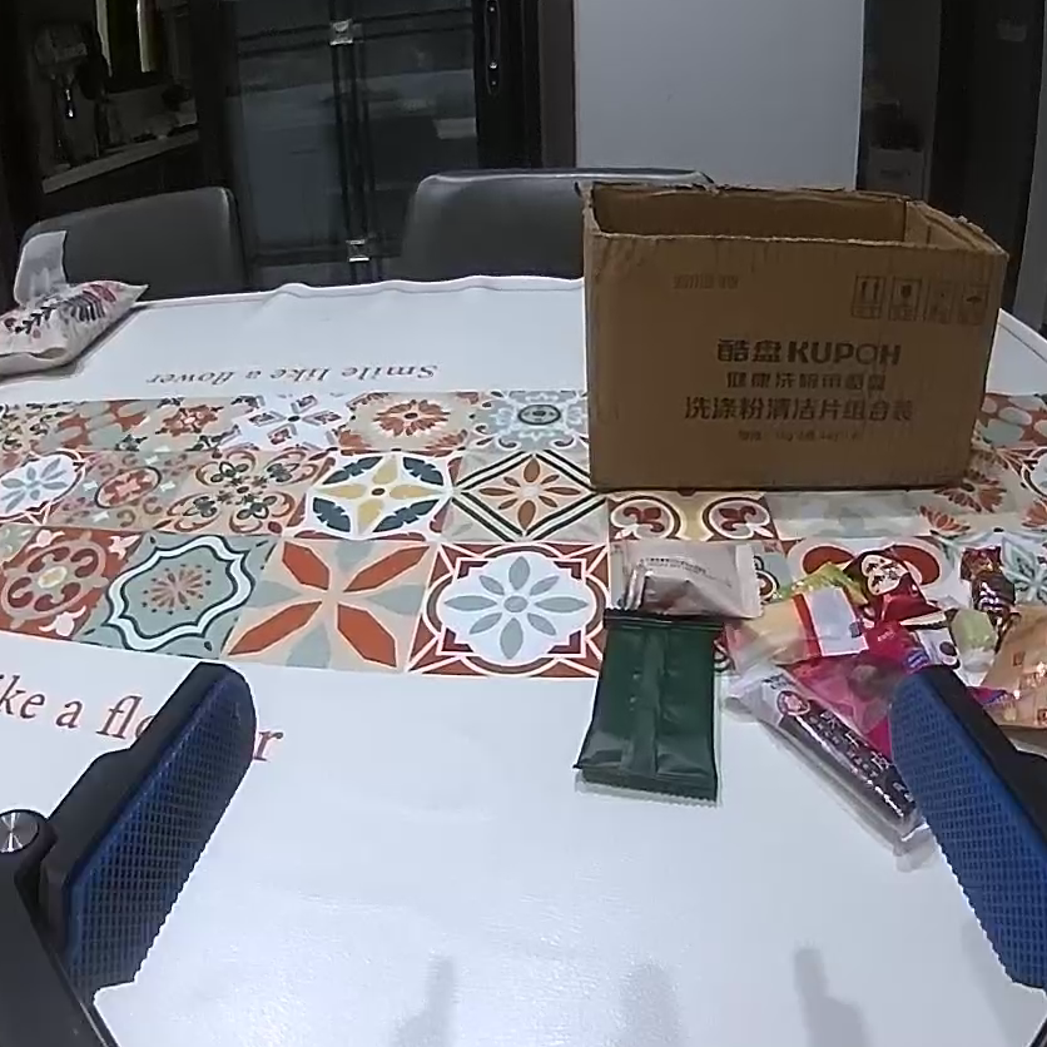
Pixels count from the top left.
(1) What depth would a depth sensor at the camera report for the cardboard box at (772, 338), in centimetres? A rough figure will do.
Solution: 39cm
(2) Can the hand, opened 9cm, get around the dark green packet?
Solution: yep
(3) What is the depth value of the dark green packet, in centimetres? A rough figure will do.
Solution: 30cm
